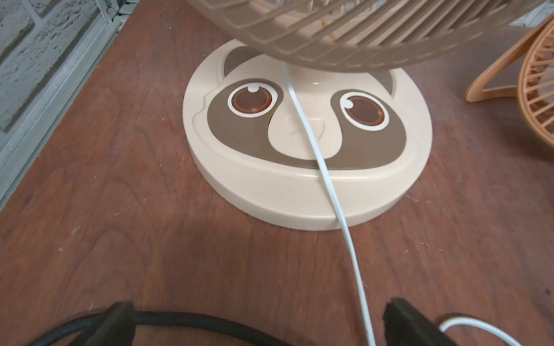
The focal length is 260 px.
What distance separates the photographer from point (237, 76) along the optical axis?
0.234 m

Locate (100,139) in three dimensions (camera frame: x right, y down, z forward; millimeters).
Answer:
(-156, -28, 224)

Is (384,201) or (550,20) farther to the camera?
(550,20)

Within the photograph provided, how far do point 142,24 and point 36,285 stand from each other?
0.285 meters

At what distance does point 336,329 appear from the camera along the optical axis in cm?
16.8

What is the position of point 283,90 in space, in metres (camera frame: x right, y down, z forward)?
(0.005, -0.066, 0.224)

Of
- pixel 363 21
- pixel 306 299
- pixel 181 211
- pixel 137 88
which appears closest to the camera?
pixel 363 21

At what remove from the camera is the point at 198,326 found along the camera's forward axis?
0.526 feet

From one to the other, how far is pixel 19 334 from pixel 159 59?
24.6cm

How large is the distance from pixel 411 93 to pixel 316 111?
9.6cm

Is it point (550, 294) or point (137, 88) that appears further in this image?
point (137, 88)

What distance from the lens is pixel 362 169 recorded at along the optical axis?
0.196 meters

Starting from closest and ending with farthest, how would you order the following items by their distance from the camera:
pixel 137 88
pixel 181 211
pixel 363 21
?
1. pixel 363 21
2. pixel 181 211
3. pixel 137 88

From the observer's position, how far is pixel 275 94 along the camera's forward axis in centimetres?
22.2

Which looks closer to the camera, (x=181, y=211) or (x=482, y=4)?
(x=482, y=4)

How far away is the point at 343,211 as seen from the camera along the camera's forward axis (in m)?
0.184

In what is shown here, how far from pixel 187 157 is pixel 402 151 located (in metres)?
0.175

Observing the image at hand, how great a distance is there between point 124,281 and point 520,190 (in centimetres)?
30.9

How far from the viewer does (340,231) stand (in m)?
0.199

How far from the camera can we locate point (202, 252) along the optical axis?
0.603 ft

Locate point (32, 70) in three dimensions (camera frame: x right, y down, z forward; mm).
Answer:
(-264, -103, 264)

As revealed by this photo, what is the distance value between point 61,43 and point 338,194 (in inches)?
14.10

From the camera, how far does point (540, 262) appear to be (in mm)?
201
